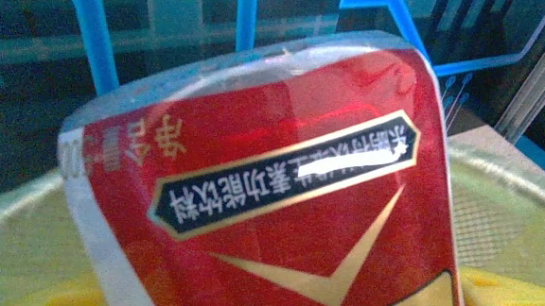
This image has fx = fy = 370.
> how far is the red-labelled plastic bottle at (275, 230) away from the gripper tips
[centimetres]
4.3 centimetres
